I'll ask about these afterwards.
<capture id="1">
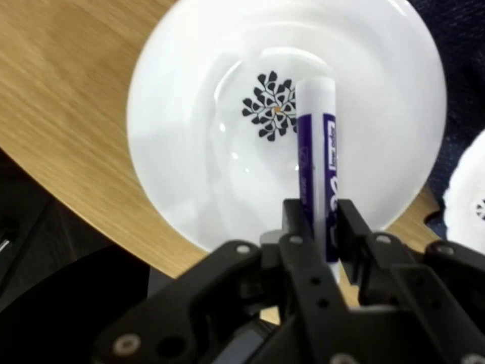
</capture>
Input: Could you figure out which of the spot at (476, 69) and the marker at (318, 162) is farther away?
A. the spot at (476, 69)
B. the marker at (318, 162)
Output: A. the spot at (476, 69)
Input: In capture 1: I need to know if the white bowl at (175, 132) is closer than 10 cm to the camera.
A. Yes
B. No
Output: B. No
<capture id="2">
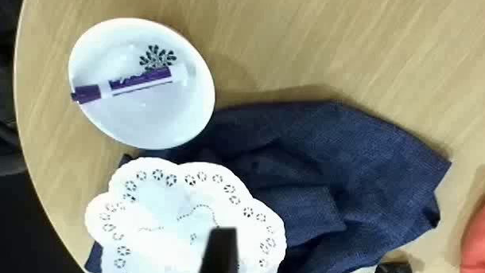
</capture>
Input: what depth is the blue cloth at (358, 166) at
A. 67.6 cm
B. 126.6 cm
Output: A. 67.6 cm
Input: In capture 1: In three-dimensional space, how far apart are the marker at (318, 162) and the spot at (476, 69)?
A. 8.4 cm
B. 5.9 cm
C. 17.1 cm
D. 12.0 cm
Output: D. 12.0 cm
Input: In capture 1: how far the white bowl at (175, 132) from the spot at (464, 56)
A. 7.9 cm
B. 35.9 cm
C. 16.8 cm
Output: C. 16.8 cm
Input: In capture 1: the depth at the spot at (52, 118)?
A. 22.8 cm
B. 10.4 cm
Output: A. 22.8 cm
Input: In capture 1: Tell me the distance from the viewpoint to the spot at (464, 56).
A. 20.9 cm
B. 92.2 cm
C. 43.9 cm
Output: A. 20.9 cm
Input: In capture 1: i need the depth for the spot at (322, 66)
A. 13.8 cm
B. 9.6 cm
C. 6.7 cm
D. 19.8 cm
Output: D. 19.8 cm
